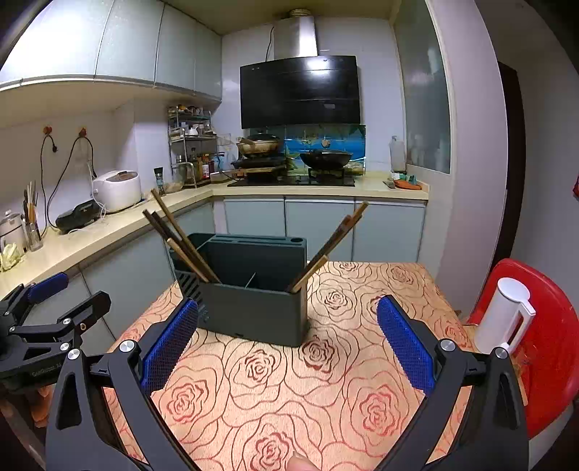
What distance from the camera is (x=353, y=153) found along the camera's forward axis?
58.57 inches

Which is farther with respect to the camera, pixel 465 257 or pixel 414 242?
pixel 414 242

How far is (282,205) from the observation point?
1.177 metres

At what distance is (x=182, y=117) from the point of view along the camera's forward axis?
49.08 inches

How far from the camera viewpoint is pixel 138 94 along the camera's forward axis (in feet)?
2.860

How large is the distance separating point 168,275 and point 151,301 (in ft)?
0.534

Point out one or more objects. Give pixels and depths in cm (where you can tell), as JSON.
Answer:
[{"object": "red stool", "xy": [546, 347]}, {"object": "dark grey utensil holder", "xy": [253, 308], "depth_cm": 31.5}, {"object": "white jug", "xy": [503, 315]}]

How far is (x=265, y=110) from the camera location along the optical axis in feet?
4.598

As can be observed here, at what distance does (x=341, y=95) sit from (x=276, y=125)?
506 mm

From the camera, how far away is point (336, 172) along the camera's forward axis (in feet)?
4.374

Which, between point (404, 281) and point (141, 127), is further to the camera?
point (141, 127)

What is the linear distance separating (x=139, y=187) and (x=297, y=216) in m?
0.905

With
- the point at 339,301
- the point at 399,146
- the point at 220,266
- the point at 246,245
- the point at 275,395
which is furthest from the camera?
the point at 399,146

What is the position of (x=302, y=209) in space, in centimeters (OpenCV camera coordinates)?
(7.9, -14.7, 115.9)

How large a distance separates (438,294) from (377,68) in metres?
1.603

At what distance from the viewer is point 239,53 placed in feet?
4.405

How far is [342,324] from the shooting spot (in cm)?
37.4

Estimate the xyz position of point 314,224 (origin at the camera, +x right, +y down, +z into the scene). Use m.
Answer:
(0.141, -0.069, 1.174)
